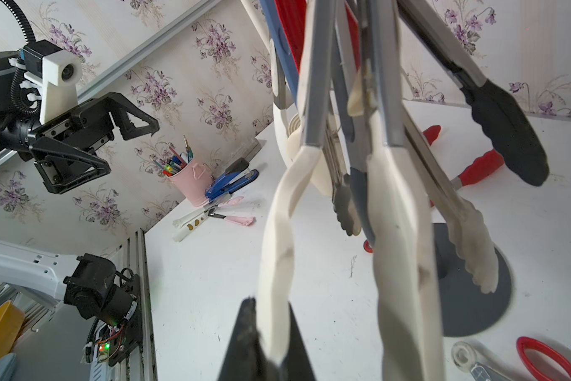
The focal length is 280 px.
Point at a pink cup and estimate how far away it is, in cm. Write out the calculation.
Pixel: (191, 181)
Opposite edges: (183, 193), (209, 170)
Size in the image = √((209 - 183)² + (193 - 170)²) = 35 px
Real size ≈ 9.2 cm
Distance = focal length · real size / size in the image = 280 · 9.2 / 35 = 73.6 cm
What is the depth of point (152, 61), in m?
0.809
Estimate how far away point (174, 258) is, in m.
0.683
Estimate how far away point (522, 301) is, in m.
0.294
